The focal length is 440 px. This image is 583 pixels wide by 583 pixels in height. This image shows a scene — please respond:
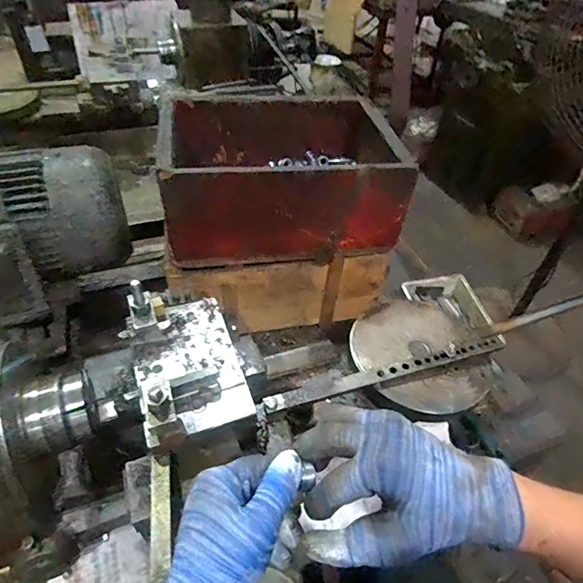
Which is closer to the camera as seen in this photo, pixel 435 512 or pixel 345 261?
pixel 435 512

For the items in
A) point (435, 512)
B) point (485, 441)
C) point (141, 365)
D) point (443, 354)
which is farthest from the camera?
point (485, 441)

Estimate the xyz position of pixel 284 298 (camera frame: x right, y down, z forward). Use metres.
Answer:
(-0.013, 0.013, 0.773)

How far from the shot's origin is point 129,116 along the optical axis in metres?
1.172

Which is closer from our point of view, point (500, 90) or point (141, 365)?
point (141, 365)

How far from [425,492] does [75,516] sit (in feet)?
1.232

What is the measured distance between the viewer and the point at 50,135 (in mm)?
1212

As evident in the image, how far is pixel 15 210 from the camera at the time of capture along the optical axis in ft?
1.968

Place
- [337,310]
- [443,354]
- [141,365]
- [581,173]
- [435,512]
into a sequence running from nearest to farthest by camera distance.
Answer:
[435,512] → [141,365] → [443,354] → [337,310] → [581,173]

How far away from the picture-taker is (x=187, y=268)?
2.166ft

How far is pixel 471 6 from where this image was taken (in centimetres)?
228.4

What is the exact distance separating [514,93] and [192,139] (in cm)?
194.8

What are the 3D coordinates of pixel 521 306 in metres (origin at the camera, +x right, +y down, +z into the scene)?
(0.916, 0.061, 1.777)

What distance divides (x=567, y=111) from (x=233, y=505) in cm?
227.0

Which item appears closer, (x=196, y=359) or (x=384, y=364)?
(x=196, y=359)

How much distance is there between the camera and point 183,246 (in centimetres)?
62.1

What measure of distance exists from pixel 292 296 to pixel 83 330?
386 mm

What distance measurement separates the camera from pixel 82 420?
1.343ft

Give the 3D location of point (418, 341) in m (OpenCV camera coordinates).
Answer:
(0.176, 0.070, 0.619)

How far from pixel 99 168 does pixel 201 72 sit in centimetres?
70.4

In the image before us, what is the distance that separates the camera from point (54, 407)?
0.407 m

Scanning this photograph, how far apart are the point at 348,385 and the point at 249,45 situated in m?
1.052

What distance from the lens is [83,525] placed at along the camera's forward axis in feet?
1.514
